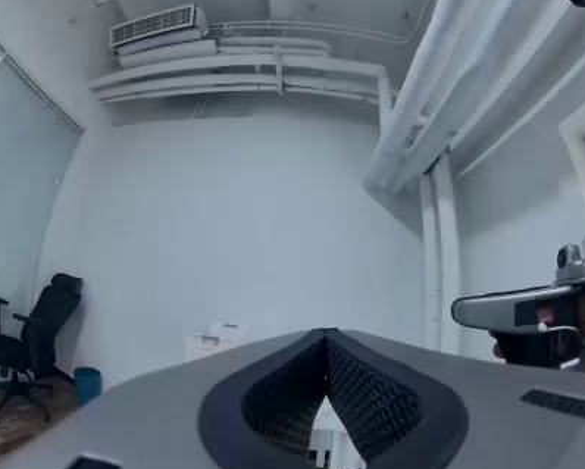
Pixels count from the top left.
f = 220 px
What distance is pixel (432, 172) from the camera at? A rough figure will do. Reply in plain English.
In camera coordinates, pixel (432, 172) has a depth of 1.19 meters.

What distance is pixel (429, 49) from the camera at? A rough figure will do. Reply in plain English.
In camera coordinates, pixel (429, 49) has a depth of 0.54 meters.

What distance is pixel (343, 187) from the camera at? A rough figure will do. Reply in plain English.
In camera coordinates, pixel (343, 187) has a depth of 1.68 meters.

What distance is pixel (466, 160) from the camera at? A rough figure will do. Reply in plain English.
In camera coordinates, pixel (466, 160) has a depth of 1.10 meters.

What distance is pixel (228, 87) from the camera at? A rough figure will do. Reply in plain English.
In camera coordinates, pixel (228, 87) has a depth of 1.70 meters.

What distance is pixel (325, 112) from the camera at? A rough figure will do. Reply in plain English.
In camera coordinates, pixel (325, 112) has a depth of 1.89 meters.

